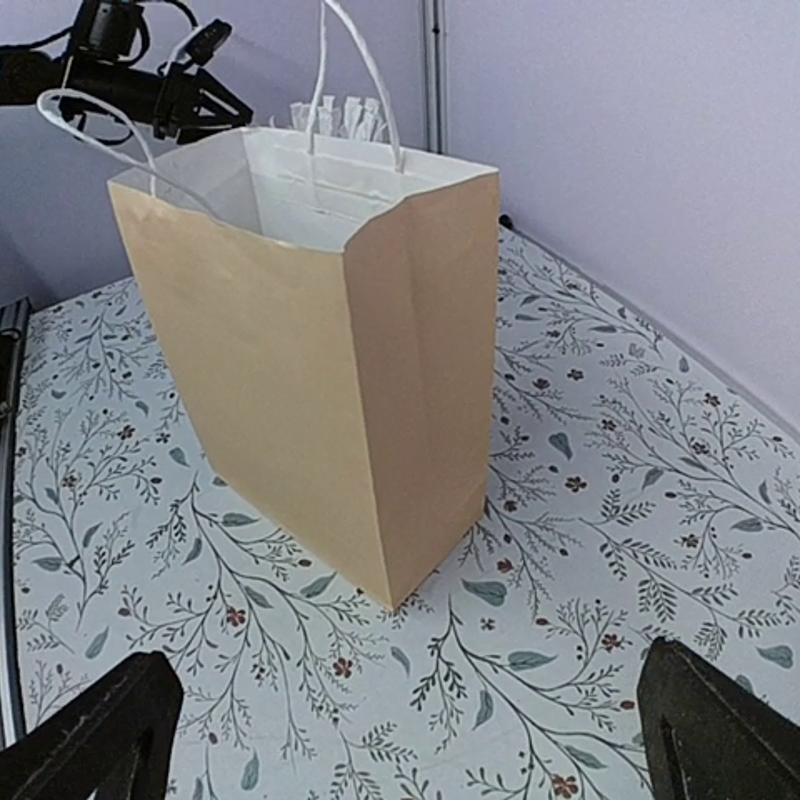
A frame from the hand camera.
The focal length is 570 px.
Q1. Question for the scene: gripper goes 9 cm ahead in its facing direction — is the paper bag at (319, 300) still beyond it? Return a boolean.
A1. true

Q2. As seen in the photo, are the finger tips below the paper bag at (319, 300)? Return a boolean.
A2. True.

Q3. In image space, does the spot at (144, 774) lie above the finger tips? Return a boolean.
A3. False.

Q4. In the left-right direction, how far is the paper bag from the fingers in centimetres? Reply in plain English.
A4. Close to 3.1 cm left.

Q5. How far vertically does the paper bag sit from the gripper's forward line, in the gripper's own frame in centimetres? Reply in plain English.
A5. You need 2.8 cm up.

